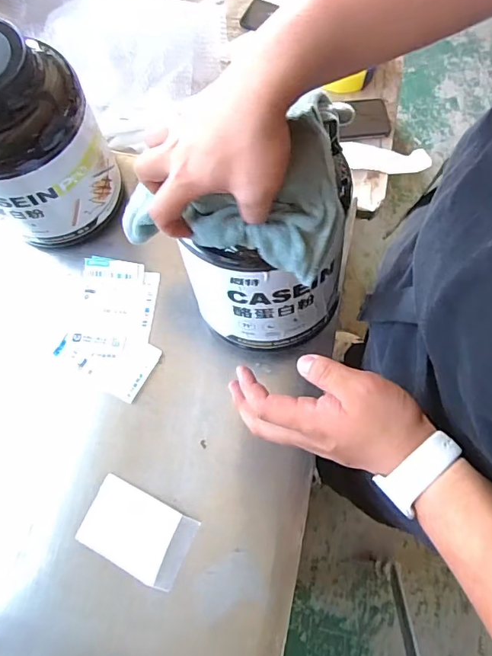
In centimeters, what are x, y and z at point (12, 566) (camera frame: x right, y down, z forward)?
(-27.2, 27.4, 57.4)

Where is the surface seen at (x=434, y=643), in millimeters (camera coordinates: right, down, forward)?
(475, 788, 1303)

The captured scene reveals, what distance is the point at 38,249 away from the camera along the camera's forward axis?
0.685m

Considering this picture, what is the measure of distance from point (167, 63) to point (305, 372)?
630 mm

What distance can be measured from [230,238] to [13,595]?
1.578 ft

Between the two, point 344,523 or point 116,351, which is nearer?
point 116,351

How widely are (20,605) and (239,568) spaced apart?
0.247 metres

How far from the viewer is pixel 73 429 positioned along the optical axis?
2.003 feet

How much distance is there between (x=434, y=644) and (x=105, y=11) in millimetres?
1613

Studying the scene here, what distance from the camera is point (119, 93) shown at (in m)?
0.765

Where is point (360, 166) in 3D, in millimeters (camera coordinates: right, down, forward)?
(189, -267, 754)

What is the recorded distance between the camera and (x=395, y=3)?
26.7 cm

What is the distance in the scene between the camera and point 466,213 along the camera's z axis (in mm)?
314

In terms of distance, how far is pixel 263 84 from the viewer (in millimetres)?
287

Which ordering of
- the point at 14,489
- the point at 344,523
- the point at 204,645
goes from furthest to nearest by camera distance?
1. the point at 344,523
2. the point at 14,489
3. the point at 204,645

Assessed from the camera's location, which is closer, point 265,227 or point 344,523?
point 265,227

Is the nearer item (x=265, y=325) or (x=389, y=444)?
(x=389, y=444)

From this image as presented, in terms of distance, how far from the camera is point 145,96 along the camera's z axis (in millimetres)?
762

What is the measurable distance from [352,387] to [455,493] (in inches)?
3.84

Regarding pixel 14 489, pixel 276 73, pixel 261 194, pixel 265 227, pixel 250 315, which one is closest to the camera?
pixel 276 73

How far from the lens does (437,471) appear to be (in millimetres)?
360

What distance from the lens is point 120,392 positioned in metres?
0.611

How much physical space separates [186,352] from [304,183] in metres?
0.333
